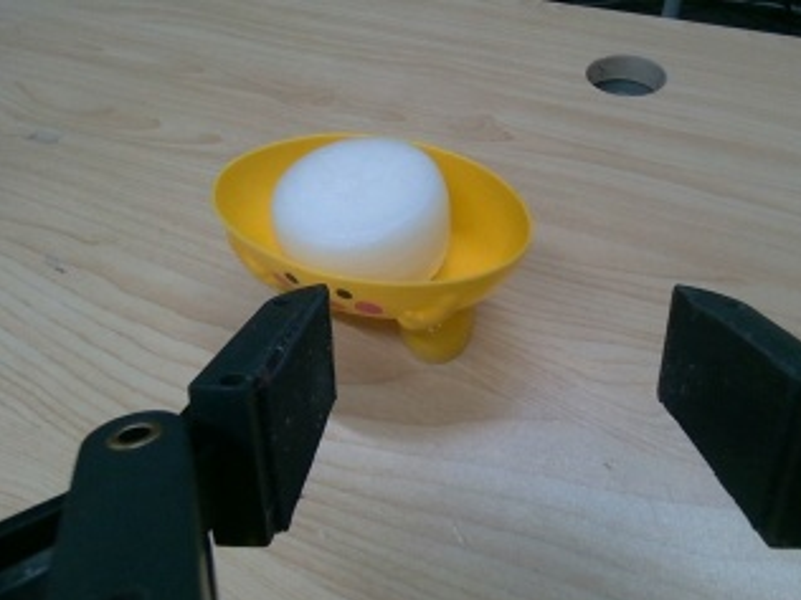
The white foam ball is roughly 6.2 cm across.
